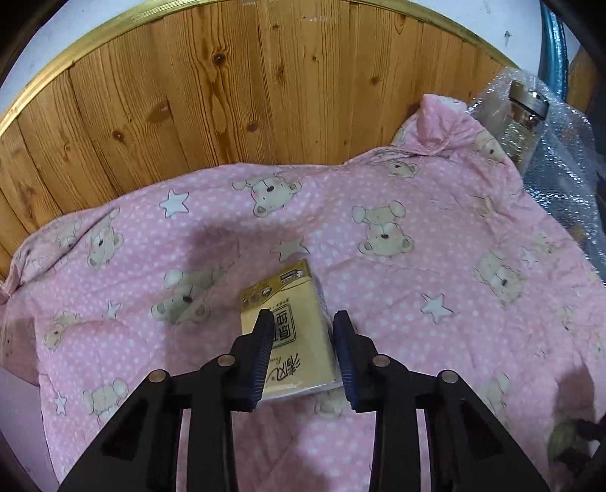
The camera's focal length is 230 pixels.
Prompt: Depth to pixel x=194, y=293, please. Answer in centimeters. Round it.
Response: 16 cm

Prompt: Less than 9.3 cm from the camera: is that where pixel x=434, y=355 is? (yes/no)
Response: no

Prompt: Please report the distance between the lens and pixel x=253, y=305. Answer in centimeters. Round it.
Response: 14 cm

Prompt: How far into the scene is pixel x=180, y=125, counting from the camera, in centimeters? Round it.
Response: 17 cm

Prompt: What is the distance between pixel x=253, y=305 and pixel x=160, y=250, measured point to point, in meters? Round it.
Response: 0.11 m

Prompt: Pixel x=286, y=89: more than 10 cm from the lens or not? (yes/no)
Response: yes

